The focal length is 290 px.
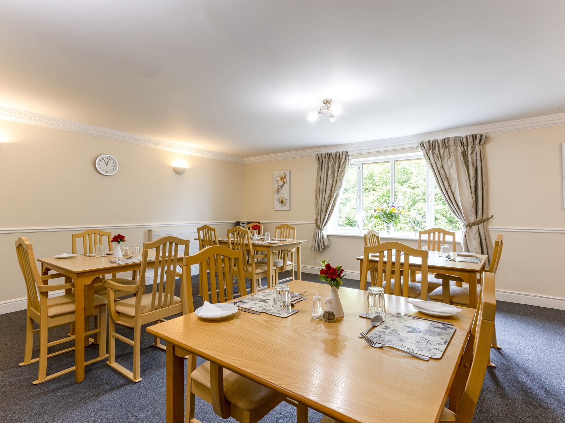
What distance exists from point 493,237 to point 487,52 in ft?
8.83

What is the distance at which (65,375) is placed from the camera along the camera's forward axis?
2153 mm

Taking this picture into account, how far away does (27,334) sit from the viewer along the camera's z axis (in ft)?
7.33

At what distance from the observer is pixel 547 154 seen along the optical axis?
3556 millimetres

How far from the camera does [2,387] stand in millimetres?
2008

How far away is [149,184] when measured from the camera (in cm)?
485

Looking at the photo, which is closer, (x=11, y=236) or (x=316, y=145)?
(x=11, y=236)

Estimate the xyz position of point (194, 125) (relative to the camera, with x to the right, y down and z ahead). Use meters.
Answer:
(-1.24, -1.22, 4.10)

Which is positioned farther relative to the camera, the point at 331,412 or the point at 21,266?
the point at 21,266

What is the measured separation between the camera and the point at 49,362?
234 cm

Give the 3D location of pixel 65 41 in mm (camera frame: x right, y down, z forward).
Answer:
(-1547, -1219, 2094)

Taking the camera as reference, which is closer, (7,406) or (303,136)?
(7,406)

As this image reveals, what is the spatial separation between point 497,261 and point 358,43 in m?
2.10

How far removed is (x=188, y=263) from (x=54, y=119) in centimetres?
370

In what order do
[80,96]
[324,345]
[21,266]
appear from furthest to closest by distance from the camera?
[80,96] > [21,266] > [324,345]

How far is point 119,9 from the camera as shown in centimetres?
177

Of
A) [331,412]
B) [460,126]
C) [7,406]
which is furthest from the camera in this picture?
[460,126]

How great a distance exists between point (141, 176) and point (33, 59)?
2496 mm

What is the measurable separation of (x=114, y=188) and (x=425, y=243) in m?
4.82

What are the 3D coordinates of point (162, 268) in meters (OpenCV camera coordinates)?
(-0.90, 0.43, 2.18)

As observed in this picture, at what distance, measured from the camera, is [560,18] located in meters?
1.77

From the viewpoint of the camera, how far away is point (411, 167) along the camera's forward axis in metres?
4.67

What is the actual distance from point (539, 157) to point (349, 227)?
9.36 feet
